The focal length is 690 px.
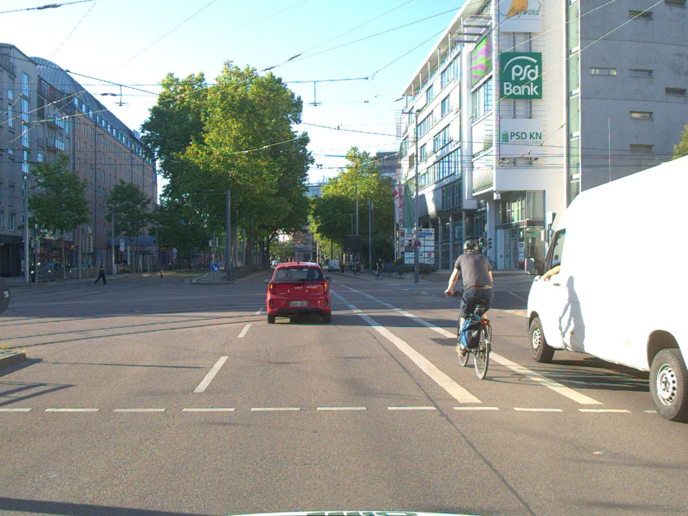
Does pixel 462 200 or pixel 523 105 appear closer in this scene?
pixel 523 105

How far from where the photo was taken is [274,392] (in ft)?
25.3

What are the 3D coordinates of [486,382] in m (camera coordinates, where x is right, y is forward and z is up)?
(1.77, 8.68, -1.47)

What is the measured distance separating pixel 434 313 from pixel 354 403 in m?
12.4

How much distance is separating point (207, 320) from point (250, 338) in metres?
4.79

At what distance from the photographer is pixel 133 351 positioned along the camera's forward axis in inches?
441

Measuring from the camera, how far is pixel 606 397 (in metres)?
7.80

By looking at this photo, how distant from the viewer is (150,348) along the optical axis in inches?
453

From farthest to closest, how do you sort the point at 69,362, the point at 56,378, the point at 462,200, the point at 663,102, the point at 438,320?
the point at 462,200
the point at 663,102
the point at 438,320
the point at 69,362
the point at 56,378

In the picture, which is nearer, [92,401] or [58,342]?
[92,401]

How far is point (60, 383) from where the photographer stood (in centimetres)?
819

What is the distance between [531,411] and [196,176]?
170ft

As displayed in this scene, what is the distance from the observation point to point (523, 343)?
1260 cm

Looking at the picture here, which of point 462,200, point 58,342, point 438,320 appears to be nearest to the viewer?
point 58,342

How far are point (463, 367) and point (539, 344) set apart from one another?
78.3 inches

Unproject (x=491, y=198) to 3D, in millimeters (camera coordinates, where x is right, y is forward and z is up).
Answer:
(14198, 67167, 5516)

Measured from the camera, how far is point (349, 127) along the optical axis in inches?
873

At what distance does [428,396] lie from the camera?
7580 millimetres

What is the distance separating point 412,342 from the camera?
12.4m

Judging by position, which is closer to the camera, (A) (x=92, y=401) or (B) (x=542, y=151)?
(A) (x=92, y=401)

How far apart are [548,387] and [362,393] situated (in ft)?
7.62

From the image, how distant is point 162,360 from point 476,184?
191 ft

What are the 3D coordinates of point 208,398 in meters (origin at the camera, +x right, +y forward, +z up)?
(-1.46, 7.44, -1.44)
